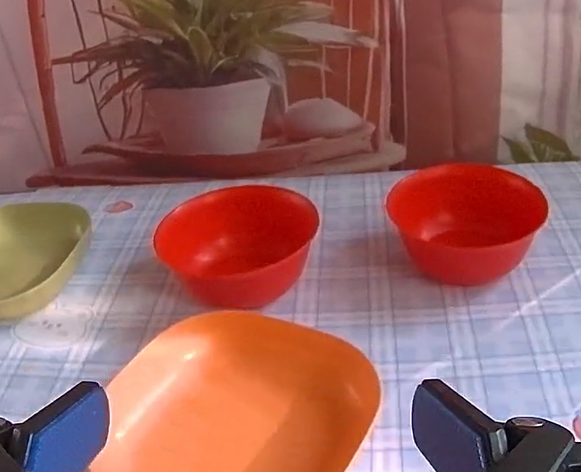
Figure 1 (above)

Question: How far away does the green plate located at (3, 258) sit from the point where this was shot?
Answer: approx. 51.1 centimetres

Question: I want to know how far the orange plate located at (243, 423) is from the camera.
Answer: approx. 33.7 centimetres

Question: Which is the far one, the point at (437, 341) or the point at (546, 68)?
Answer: the point at (546, 68)

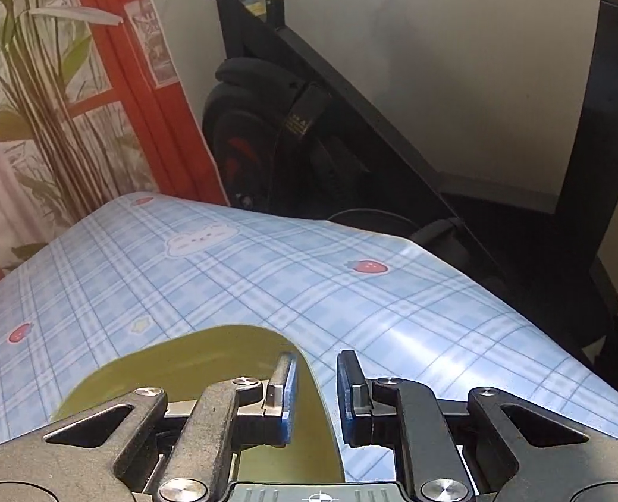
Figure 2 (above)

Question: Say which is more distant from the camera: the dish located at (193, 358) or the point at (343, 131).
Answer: the point at (343, 131)

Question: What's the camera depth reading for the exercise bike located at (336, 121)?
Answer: approx. 60.6 centimetres

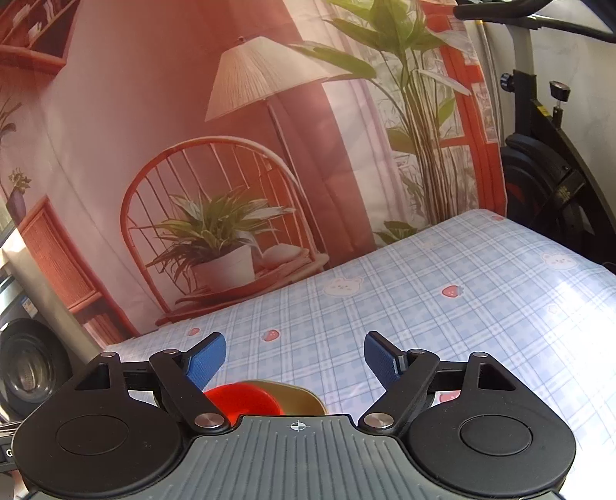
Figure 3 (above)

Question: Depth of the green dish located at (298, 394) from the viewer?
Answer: approx. 27.3 centimetres

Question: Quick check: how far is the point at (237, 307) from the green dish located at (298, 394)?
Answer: approx. 30.2 centimetres

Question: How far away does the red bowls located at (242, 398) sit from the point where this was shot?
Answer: approx. 25.6 centimetres

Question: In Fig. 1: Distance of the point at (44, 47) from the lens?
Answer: approx. 63.8 centimetres

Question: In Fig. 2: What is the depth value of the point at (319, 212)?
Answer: approx. 72.4 centimetres

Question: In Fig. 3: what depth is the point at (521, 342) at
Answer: approx. 23.8 centimetres

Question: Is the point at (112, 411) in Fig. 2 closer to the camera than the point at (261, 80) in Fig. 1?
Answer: yes

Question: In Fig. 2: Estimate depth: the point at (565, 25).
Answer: approx. 52.7 centimetres

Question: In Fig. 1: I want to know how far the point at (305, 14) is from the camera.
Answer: approx. 61.2 centimetres

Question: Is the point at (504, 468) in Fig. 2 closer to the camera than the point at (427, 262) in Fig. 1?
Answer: yes

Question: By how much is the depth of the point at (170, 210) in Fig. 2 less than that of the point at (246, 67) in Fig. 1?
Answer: 19.0 centimetres

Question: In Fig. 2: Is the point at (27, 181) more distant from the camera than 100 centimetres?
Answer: no

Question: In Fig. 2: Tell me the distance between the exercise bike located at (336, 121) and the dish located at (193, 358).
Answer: approx. 47.8 centimetres

